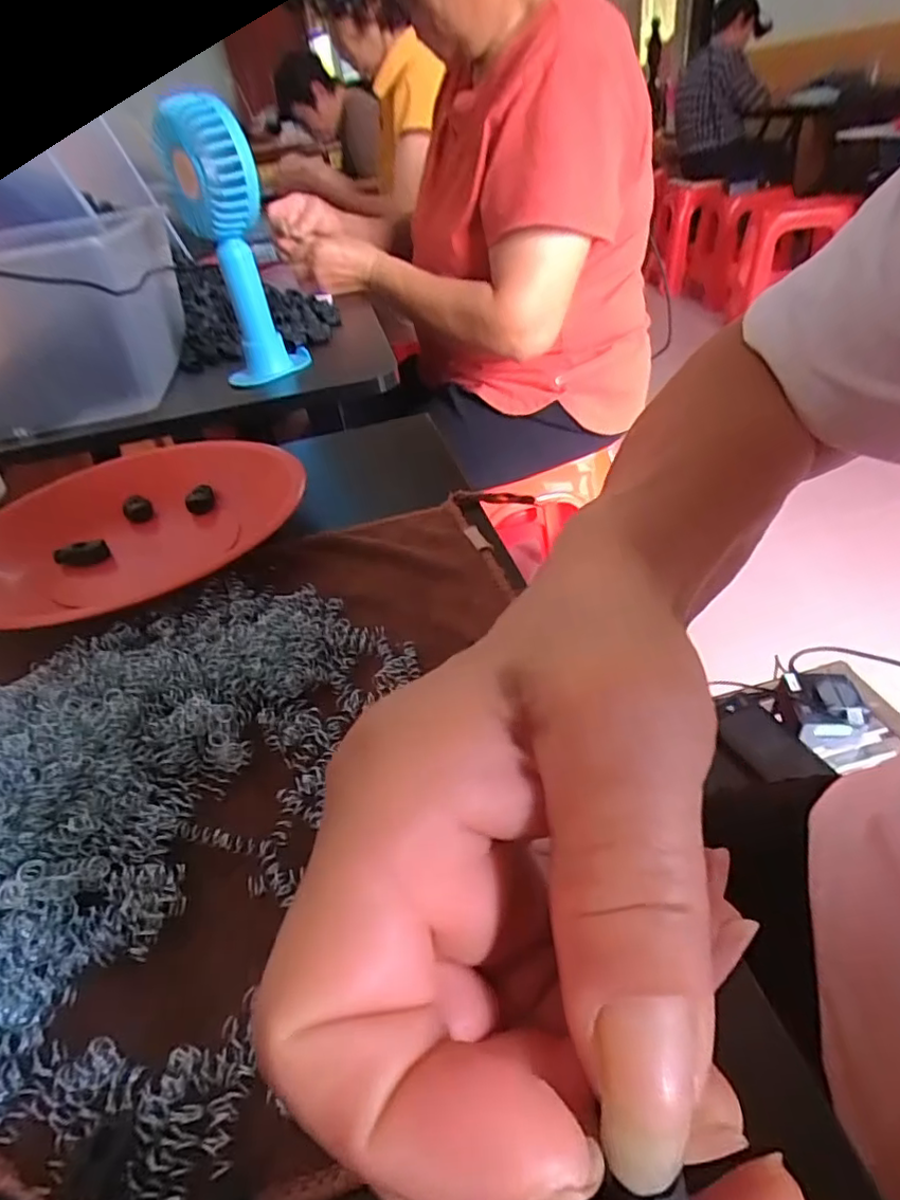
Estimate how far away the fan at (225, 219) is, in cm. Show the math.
Edges: (185, 92), (278, 381)
Physical span ≈ 27.9 cm
Span in pixels = √((278 - 185)² + (381 - 92)²) = 304 px
Focal length ≈ 620 px
Depth = focal length · physical span / span in pixels = 620 · 27.9 / 304 = 56.9 cm
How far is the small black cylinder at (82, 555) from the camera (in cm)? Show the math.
Edges: (54, 560), (110, 549)
Physical span ≈ 3.3 cm
Span in pixels = √((110 - 54)² + (560 - 549)²) = 57 px
Depth = focal length · physical span / span in pixels = 620 · 3.3 / 57 = 35.9 cm
